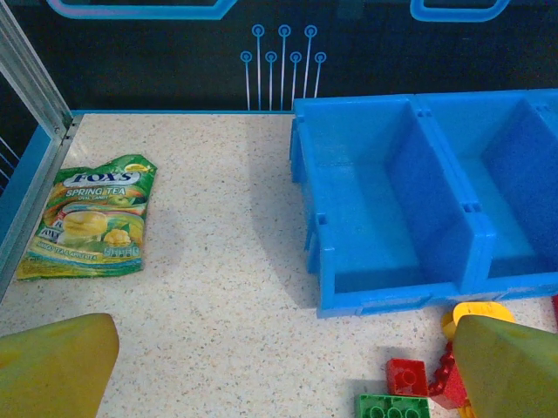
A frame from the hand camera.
the green packet distance from fingertips:
37.4 centimetres
viewer distance to the red lego at [405, 374]:
32.5 centimetres
sideways alignment to the green lego at [369, 405]:
8.0 centimetres right
TCP correction for the red lego at [405, 374]:
11.8 centimetres right; 21.7 centimetres down
fingers to the green lego at [369, 405] forward along the gripper's axis:
12.9 centimetres
